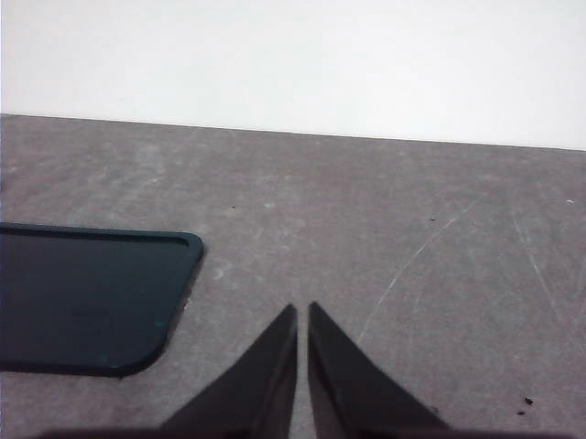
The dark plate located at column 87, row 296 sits 317 mm from the camera.
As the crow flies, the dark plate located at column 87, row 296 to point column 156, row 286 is 49 mm.
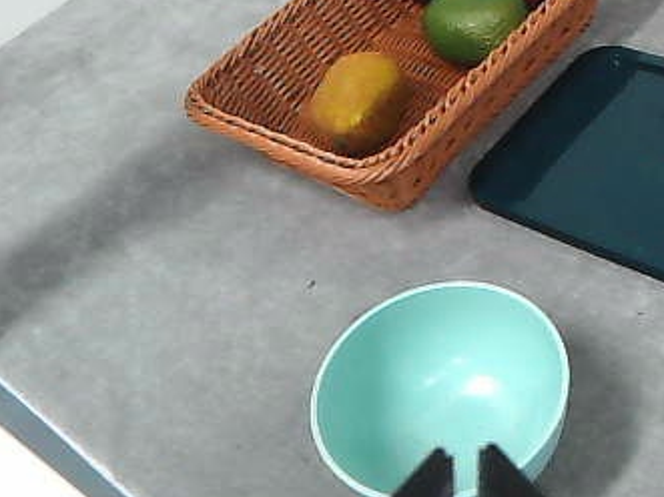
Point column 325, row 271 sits 559 mm from the camera.
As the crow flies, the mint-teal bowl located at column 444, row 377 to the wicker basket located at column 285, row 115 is 280 mm.
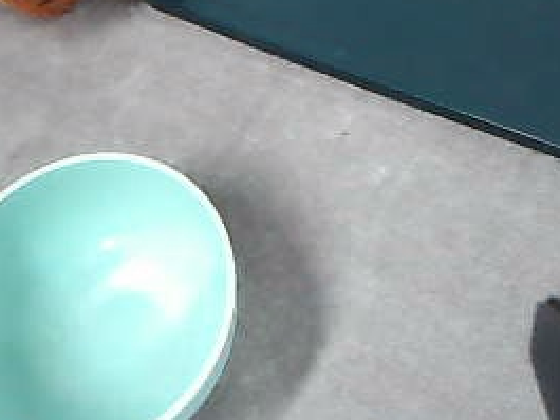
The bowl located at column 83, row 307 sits 412 mm from the camera.
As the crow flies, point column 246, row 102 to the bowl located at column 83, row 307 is 120 mm.
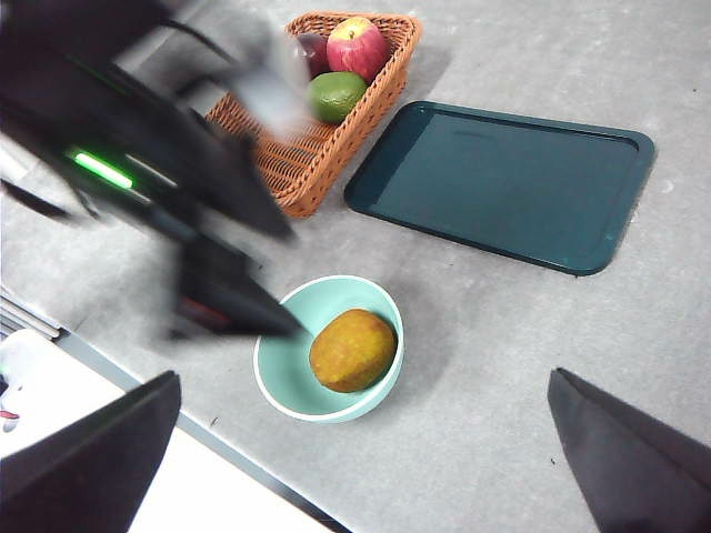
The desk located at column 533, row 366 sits 382 mm from the camera.
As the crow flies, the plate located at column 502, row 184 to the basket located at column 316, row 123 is 248 mm.
